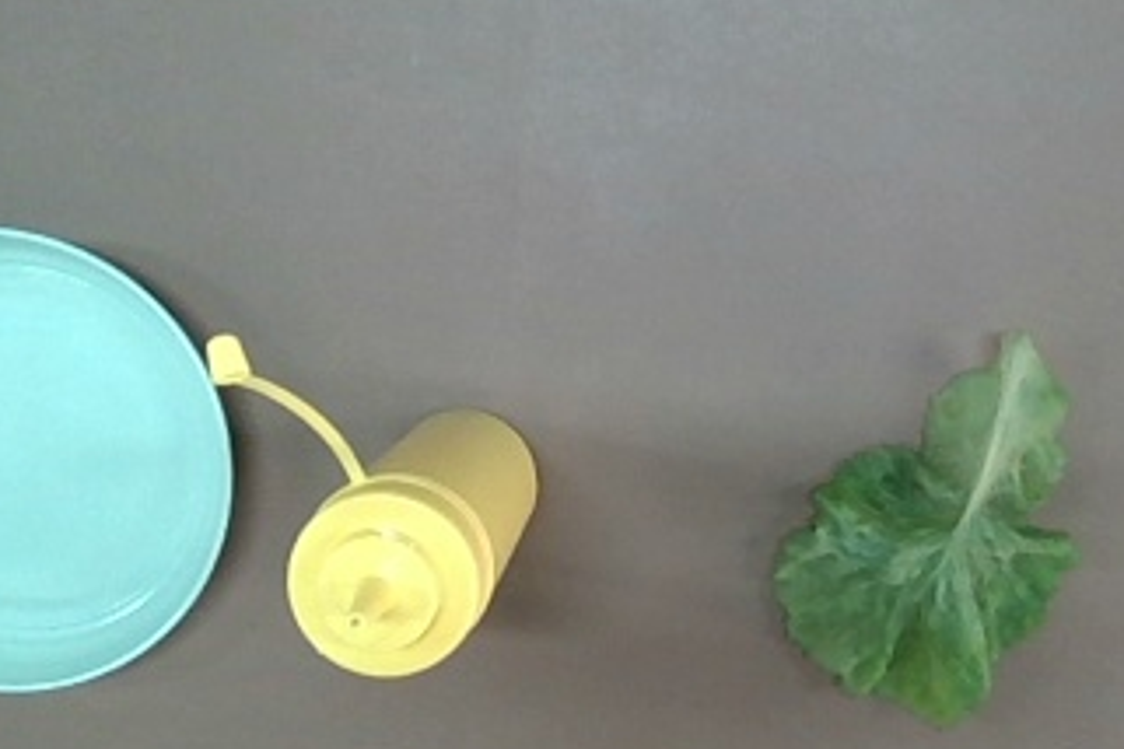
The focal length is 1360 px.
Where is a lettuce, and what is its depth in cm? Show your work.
Position in the image: (936, 554)
Opposite edges: (822, 671), (1063, 431)
Size in the image = sqrt((1063 - 822)^2 + (671 - 431)^2) = 340 px
True size: about 14.7 cm
Distance from the camera = focal length * true size / size in the image = 1360 * 14.7 / 340 = 58.8 cm
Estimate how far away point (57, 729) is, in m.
0.610
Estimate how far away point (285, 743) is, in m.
0.611
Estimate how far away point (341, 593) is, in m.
0.424
